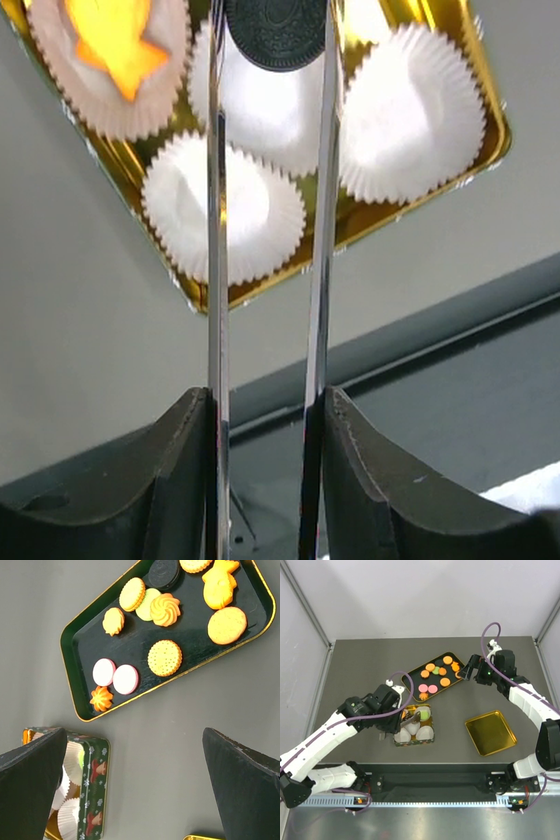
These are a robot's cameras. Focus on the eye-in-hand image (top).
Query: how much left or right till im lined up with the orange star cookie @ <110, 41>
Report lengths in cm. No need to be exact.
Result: I'd say 7 centimeters left.
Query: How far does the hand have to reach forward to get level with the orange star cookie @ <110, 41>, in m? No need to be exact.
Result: The orange star cookie @ <110, 41>: 0.17 meters.
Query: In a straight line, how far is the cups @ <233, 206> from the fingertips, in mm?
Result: approx 140 millimeters
